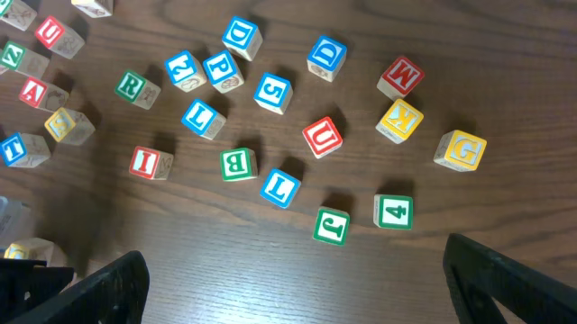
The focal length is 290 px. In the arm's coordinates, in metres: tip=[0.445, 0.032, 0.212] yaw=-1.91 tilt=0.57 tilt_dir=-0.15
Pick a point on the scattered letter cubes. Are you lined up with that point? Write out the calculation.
Scattered letter cubes: pixel (322, 136)
Going straight down, the gripper lands at: (311, 220)
Error right in the picture ≈ 0.012 m
Error up in the picture ≈ 0.084 m
Picture right, in the arm's axes = (cos(yaw), sin(yaw)) = (cos(-1.91), sin(-1.91)) = (-0.333, -0.943)
Picture up, in the arm's axes = (-sin(yaw), cos(yaw)) = (0.943, -0.333)
Move = error right * picture right + error up * picture up = 0.012 * (-0.333, -0.943) + 0.084 * (0.943, -0.333) = (0.075, -0.039) m
New position = tip + move = (0.445, 0.032) + (0.075, -0.039) = (0.520, -0.007) m
Distance to move = sqrt(0.075^2 + (-0.039)^2) = 0.085 m
Lined up (within 0.02 m)? 0.085 >= 0.02, so no
